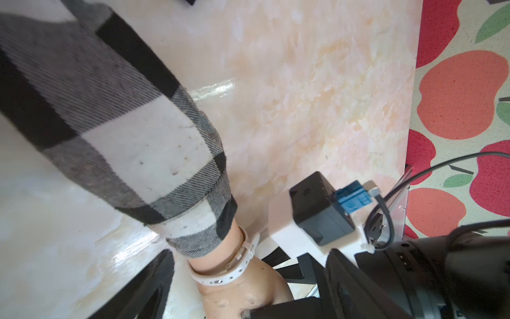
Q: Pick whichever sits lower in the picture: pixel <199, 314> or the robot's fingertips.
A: In the picture, pixel <199, 314> appears lower than the robot's fingertips.
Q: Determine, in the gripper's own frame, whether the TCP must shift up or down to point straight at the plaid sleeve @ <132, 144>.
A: It's up in the gripper's frame.
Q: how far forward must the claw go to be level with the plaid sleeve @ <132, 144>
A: I'd say 0.6 cm.
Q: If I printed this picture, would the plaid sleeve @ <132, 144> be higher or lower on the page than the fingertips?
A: The plaid sleeve @ <132, 144> is higher in the picture.
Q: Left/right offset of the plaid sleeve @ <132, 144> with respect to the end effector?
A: Approximately 5.0 cm to the left.
